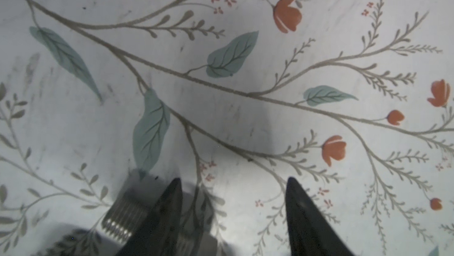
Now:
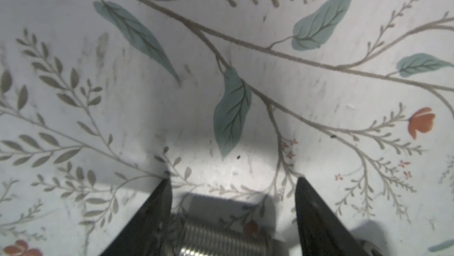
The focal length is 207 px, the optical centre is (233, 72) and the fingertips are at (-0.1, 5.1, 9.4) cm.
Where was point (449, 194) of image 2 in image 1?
[373, 226]
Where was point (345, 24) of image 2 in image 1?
[254, 57]
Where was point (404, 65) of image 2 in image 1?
[310, 95]
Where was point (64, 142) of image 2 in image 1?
out of view
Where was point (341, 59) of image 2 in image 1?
[252, 87]
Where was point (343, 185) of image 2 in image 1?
[265, 212]
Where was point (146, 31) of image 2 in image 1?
[74, 53]
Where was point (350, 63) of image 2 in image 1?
[260, 91]
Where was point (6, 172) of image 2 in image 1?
out of view
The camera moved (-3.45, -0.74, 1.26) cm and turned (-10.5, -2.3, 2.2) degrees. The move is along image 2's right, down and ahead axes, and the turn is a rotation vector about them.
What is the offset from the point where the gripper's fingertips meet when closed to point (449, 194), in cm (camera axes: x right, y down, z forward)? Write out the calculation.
Same point in image 1: (373, 226)
Lens distortion: small
Corrected for the turn = (373, 226) rotated by (10.5, 2.3, -2.2) degrees = (374, 172)
Disparity in x = 374 − 449 = -75 px
Pixels from centre = 374 − 233 = 141 px
Depth = (focal length × move right − pixels from centre × move ahead) ÷ disparity = (207 × (-3.45) − 141 × 1.26) ÷ (-75) = (-714.15 − 177.66) ÷ (-75) = -891.81 ÷ (-75) = 11.9 cm
Right of the camera ≈ 12.5 cm
Down from the camera ≈ 6.6 cm
From the fingertips = (right, down, depth) − fingertips = (12.5, 6.6, 11.9) − (-0.1, 5.1, 9.4) = (12.6, 1.5, 2.5) cm
Between the fingers? no
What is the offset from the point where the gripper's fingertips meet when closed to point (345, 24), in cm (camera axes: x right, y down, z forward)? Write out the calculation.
Same point in image 1: (254, 57)
Lens distortion: small
Corrected for the turn = (254, 57) rotated by (10.5, 2.3, -2.2) degrees = (262, 17)
Disparity in x = 262 − 345 = -83 px
Pixels from centre = 262 − 233 = 29 px
Depth = (focal length × move right − pixels from centre × move ahead) ÷ disparity = (207 × (-3.45) − 29 × 1.26) ÷ (-83) = (-714.15 − 36.54) ÷ (-83) = -750.69 ÷ (-83) = 9.0 cm
Right of the camera = (x − centre x) × depth ÷ focal length = (345 − 233) × 9.0 ÷ 207 = 4.9 cm
Down from the camera = (y − centre y) × depth ÷ focal length = (24 − 72) × 9.0 ÷ 207 = -2.1 cm
From the fingertips = (right, down, depth) − fingertips = (4.9, -2.1, 9.0) − (-0.1, 5.1, 9.4) = (5.0, -7.2, -0.4) cm
Between the fingers? no
